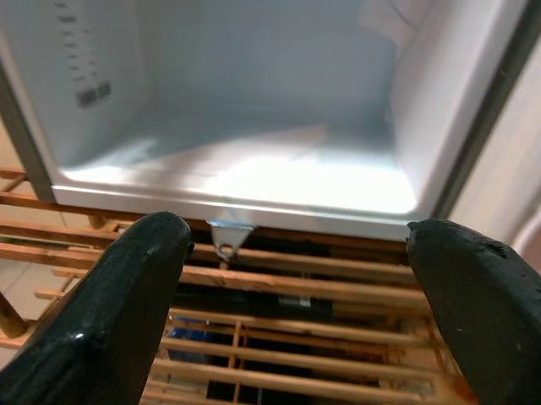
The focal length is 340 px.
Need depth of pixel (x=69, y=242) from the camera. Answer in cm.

about 32.8 centimetres

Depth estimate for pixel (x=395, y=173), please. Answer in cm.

about 36.3 centimetres

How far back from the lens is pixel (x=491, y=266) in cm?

about 6.9 centimetres

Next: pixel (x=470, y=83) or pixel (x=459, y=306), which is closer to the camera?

pixel (x=459, y=306)

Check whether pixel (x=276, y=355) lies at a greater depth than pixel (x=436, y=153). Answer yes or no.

yes

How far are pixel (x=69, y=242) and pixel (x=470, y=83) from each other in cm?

about 37.0 centimetres

